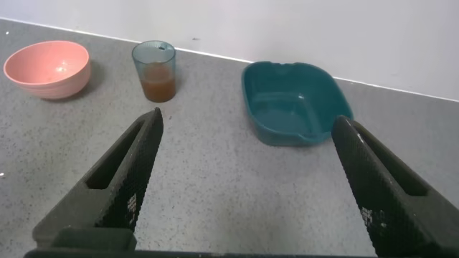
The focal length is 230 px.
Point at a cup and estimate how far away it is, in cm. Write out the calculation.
Pixel: (155, 70)
Endpoints: (153, 40), (153, 101)
Size in pixels = 101 − 40 = 61 px
True size ≈ 12.7 cm
Depth = focal length × true size ÷ size in pixels = 230 × 12.7 ÷ 61 = 47.9 cm
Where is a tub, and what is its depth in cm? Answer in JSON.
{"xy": [294, 102], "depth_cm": 56.0}
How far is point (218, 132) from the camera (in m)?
0.49
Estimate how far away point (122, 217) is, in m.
0.08
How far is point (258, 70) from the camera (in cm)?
52.2
